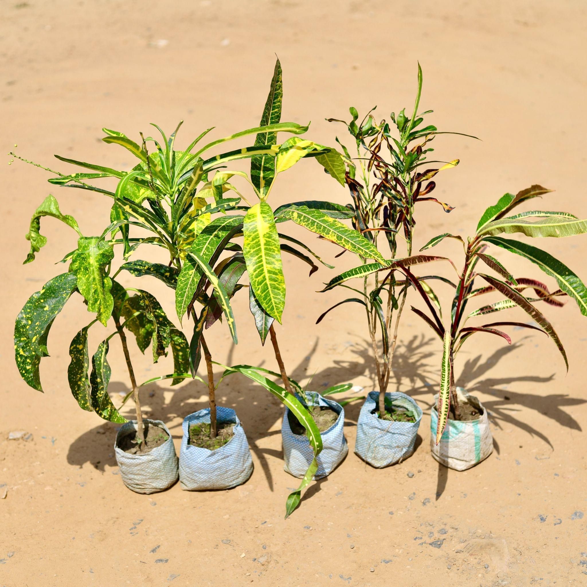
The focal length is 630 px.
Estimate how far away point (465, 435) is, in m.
2.291
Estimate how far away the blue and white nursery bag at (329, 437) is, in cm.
230.1
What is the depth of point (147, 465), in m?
2.256
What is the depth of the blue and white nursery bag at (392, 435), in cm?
233.6
